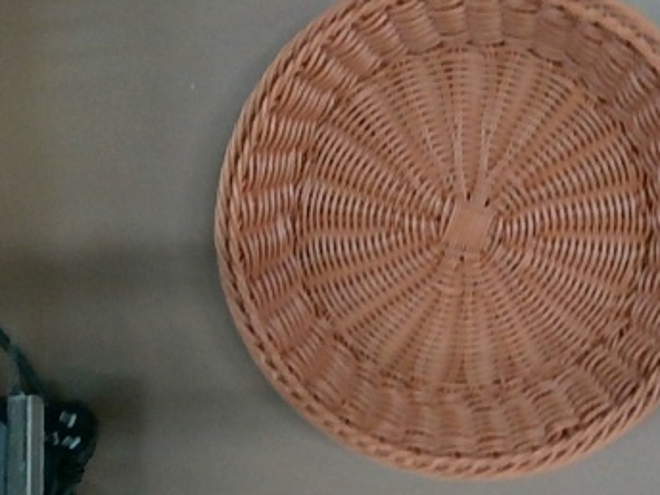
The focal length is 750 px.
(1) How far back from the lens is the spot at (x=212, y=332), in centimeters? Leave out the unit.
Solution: 50.6
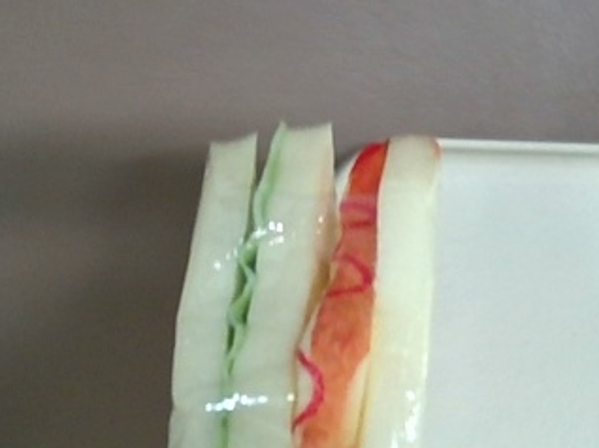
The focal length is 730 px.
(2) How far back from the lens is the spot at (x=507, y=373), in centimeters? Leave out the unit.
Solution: 27.2
